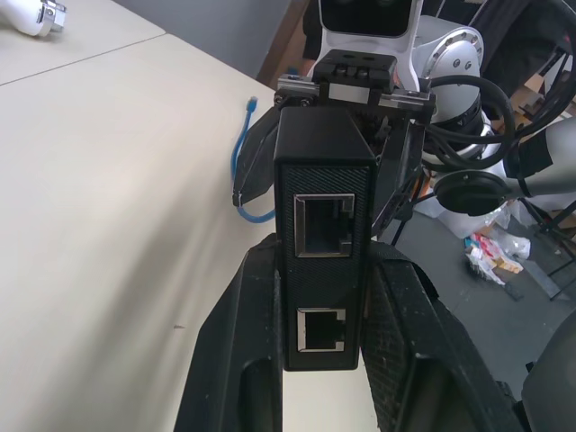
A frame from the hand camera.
As seen in the photo, which lies farther from the camera: point (201,186) or the box at (325,224)? It's point (201,186).
Which is at a greater distance from the camera, point (45,328) or point (274,264)? point (45,328)
How far apart, point to point, are the box at (325,224) and point (170,384)? 0.151 metres or so.
What distance is point (170,384) from the camera at? 0.182 metres.
Looking at this photo, what's the depth of point (559,137)? Maybe 0.276 metres.
Which has the lower depth value, point (214,275) or point (32,399)? The closer one is point (32,399).
